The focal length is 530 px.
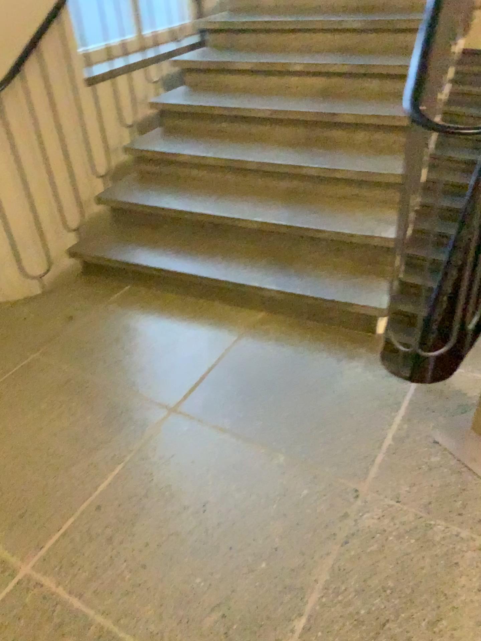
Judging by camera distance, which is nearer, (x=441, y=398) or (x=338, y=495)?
(x=338, y=495)

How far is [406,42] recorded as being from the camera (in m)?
2.79

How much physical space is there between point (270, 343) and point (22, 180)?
60.6 inches

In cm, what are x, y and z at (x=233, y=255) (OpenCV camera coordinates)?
(-3, -28, 250)

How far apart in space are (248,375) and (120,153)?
1905 mm

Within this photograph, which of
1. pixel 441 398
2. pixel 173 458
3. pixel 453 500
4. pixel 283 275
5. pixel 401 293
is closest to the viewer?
pixel 453 500

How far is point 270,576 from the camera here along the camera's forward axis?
54.9 inches

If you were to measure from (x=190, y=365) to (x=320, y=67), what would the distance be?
1928 mm

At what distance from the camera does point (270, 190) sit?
2684mm

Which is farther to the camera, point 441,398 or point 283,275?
point 283,275

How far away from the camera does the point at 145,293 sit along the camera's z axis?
2.56 metres

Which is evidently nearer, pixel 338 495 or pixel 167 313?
pixel 338 495

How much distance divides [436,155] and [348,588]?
1.41 m

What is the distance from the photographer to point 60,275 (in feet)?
9.21

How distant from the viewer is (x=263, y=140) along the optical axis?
9.41 feet

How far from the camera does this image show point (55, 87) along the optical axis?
9.06 feet

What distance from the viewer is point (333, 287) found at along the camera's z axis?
7.41 feet

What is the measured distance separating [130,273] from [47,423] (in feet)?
3.30

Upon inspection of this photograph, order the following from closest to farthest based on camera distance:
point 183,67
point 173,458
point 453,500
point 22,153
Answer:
point 453,500 → point 173,458 → point 22,153 → point 183,67

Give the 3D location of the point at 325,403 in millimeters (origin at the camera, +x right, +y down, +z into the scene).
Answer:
(310, 321, 1896)

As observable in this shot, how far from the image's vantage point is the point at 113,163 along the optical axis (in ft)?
10.6

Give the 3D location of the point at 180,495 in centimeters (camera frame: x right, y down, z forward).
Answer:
(-18, 56, 161)

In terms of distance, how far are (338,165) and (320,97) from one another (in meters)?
0.53
